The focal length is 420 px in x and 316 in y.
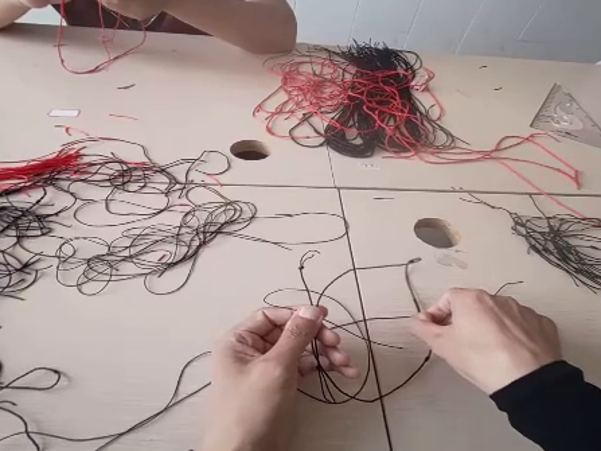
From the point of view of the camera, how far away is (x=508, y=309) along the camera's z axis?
307mm

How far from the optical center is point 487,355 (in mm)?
278

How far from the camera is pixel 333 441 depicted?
0.299 meters

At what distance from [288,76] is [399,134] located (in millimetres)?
245

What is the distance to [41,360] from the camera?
1.071 ft

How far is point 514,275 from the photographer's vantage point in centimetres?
43.0

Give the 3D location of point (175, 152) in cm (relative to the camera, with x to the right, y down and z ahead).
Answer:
(-15.3, -12.0, 51.9)

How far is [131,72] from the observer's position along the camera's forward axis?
2.122ft

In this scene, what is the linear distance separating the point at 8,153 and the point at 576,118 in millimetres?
826

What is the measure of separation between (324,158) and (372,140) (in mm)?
83

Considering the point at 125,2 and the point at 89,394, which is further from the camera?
the point at 125,2

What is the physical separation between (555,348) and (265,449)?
206 millimetres

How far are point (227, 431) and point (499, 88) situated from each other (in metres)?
0.788

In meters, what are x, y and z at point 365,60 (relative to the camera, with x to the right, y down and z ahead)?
(0.118, -0.395, 0.747)

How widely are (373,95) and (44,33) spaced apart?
57.6 cm

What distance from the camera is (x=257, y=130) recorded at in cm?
56.5

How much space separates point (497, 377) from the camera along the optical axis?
270mm

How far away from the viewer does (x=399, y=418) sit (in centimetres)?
31.7

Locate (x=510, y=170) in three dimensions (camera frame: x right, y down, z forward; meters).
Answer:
(0.280, -0.099, 0.560)
